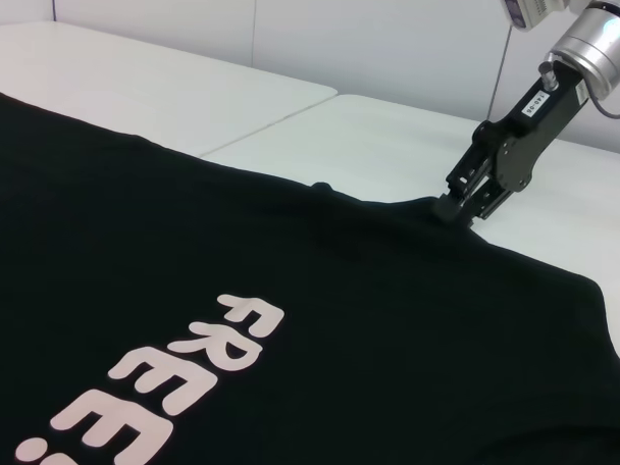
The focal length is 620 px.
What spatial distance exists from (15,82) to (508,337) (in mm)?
652

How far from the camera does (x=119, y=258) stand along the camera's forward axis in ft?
1.395

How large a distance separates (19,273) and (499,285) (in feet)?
1.052

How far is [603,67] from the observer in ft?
1.546

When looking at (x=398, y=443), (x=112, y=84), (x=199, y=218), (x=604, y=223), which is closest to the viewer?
(x=398, y=443)

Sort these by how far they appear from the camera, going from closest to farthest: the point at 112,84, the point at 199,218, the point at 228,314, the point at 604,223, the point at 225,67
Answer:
the point at 228,314, the point at 199,218, the point at 604,223, the point at 112,84, the point at 225,67

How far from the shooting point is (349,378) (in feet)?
1.116

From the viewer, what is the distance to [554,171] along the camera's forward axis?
0.693m

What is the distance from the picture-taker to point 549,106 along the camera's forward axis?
19.26 inches

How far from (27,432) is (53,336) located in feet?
0.237

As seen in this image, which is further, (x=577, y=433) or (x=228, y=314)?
(x=228, y=314)

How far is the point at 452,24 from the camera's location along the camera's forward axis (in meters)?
0.831

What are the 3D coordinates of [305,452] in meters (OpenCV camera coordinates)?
(-0.002, 0.103, 0.292)

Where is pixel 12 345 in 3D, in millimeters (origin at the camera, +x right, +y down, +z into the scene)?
(-161, 61, 336)

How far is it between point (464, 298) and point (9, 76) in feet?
2.076

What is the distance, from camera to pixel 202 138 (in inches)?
26.12

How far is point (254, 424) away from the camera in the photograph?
0.996ft

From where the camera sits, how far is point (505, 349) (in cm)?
37.7

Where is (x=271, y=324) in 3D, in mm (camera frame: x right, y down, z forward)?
(-23, 56, 377)

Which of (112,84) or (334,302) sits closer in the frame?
(334,302)

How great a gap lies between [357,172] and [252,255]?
8.55 inches

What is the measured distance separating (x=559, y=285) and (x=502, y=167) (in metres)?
0.111

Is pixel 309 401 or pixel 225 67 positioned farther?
pixel 225 67
